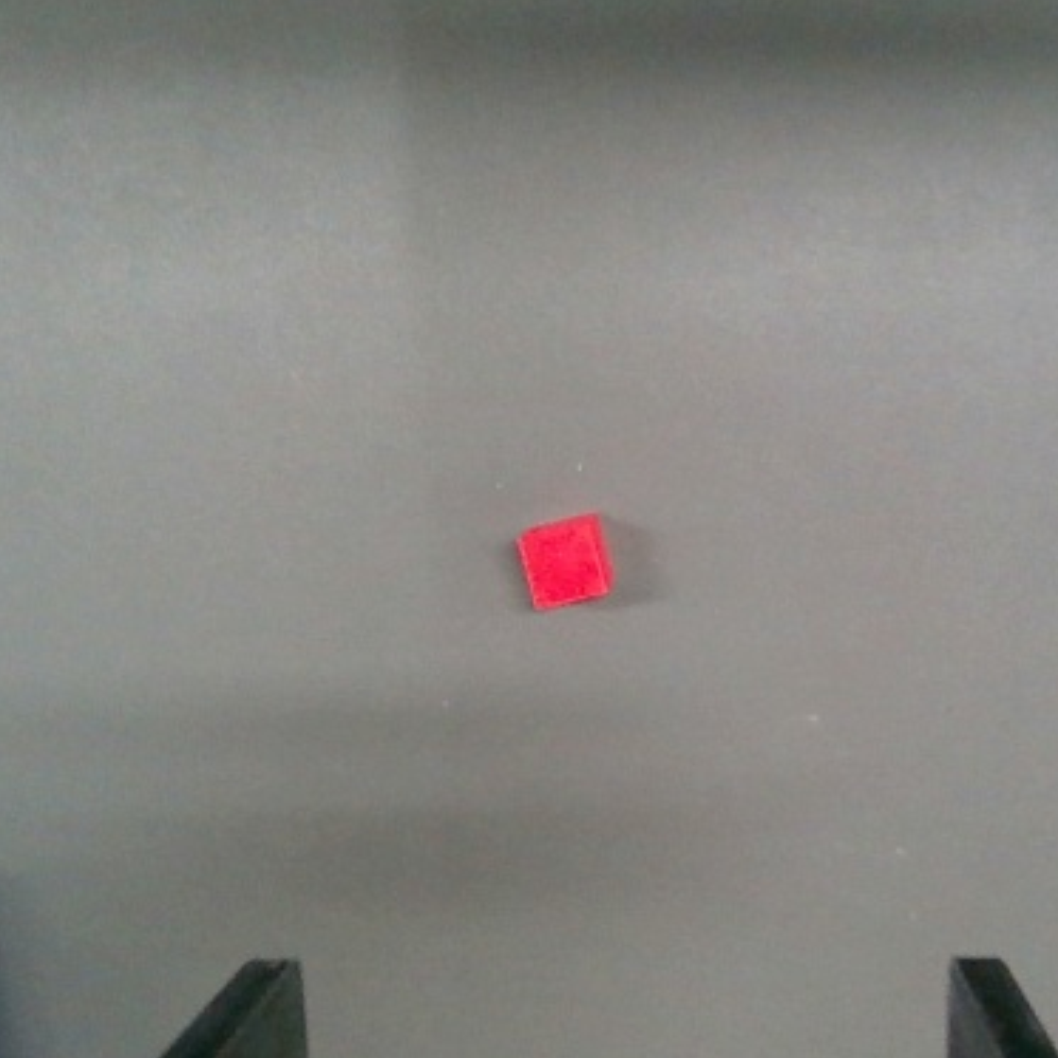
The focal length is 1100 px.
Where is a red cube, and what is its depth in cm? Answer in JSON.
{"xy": [565, 551], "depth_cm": 54.5}
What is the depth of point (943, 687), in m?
0.564
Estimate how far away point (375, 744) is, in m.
0.574
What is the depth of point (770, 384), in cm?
53.6
